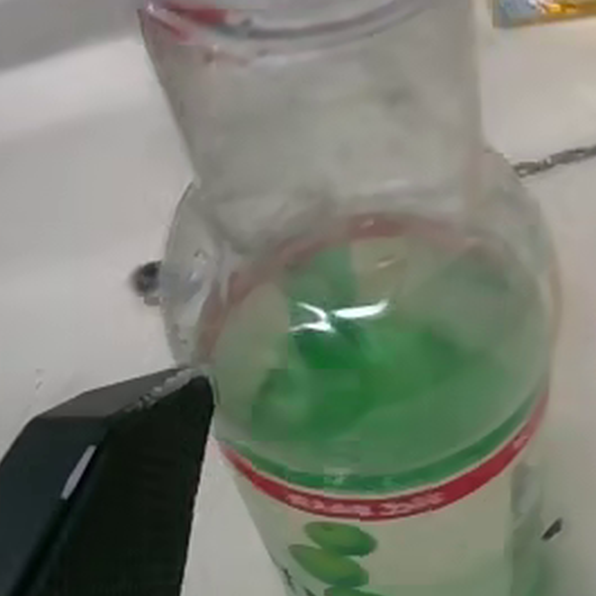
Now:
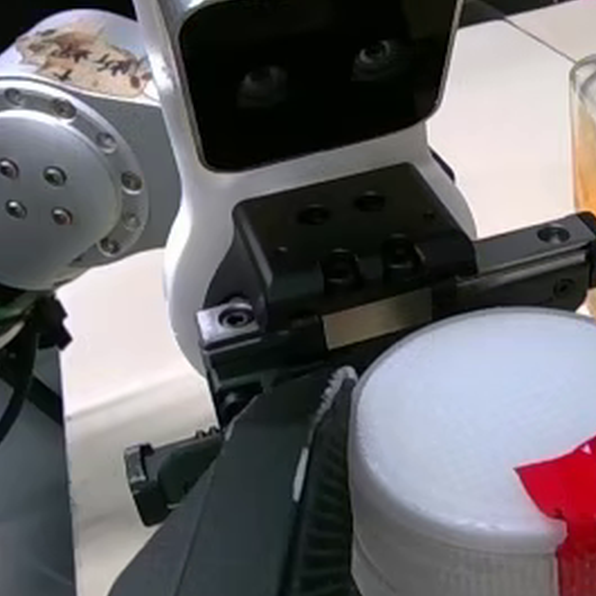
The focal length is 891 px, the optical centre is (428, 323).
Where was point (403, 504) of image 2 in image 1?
moved
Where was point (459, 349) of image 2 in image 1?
out of view
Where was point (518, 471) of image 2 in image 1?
moved
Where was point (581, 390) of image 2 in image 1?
out of view
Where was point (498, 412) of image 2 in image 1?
out of view
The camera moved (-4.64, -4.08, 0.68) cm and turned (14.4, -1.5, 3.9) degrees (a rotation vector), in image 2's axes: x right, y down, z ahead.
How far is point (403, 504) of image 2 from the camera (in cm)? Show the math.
Match in image 1: it moved, so can't triangulate
Estimated depth ≈ 8.3 cm
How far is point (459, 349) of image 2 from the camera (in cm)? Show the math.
Match in image 1: out of view, so can't triangulate
Estimated depth ≈ 10.1 cm
